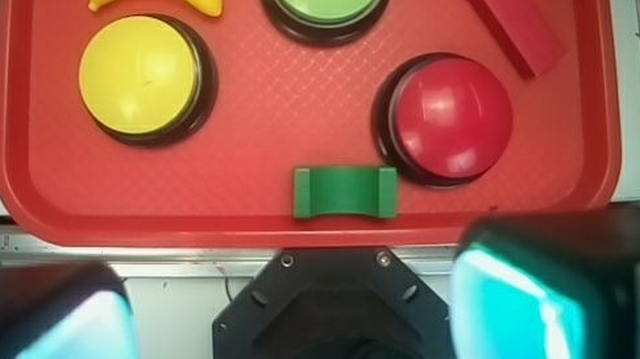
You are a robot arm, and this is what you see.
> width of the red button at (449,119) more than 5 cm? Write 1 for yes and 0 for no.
1
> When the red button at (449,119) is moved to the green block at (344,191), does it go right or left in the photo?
Left
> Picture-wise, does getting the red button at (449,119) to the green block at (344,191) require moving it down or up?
Down
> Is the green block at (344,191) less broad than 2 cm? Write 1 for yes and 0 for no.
0
